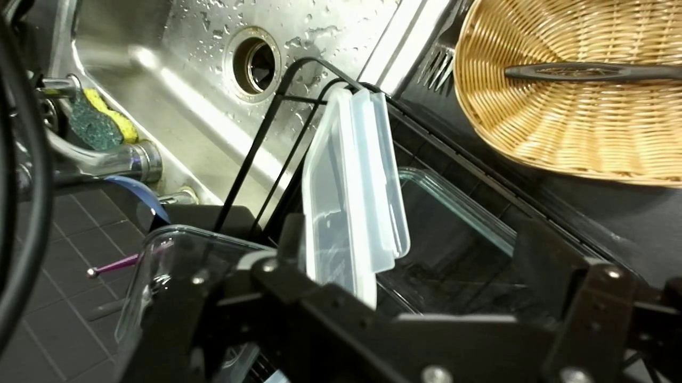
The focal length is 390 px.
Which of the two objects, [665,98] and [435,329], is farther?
[665,98]

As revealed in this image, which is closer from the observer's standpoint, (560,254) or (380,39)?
(560,254)

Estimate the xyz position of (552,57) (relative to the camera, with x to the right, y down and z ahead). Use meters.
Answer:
(0.164, -0.105, 0.304)

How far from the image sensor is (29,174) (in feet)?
1.42

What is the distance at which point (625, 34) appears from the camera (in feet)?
0.91

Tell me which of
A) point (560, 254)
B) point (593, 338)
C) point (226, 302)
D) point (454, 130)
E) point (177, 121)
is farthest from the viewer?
point (177, 121)

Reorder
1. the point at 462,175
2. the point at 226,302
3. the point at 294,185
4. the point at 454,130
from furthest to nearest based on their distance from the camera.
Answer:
the point at 294,185, the point at 454,130, the point at 462,175, the point at 226,302

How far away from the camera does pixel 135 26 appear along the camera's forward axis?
0.66m

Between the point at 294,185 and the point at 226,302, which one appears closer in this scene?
the point at 226,302

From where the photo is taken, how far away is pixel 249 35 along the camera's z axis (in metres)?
0.61

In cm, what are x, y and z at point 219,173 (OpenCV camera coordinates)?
(-17.9, -2.7, 57.1)

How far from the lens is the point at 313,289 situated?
97mm

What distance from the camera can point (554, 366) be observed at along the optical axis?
0.235ft

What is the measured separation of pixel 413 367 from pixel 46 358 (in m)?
0.51

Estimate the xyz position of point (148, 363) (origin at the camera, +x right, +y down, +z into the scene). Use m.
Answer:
(-0.038, 0.034, 0.078)

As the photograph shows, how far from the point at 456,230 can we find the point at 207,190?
1.127ft

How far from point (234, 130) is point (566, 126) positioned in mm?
495

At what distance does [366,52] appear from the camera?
51.5cm

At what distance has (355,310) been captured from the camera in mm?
89

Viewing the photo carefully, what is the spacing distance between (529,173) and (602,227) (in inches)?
2.70

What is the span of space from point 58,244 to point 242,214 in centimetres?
31.7

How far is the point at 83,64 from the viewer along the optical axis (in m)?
0.61

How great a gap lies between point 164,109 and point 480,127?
0.54 metres
